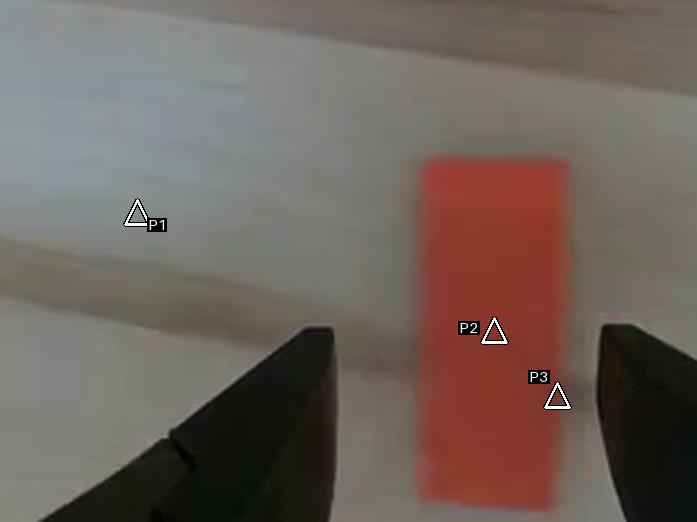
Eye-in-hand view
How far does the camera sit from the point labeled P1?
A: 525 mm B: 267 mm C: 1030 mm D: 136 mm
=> D
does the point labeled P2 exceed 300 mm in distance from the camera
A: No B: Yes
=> A
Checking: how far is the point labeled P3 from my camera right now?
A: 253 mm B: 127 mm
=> B
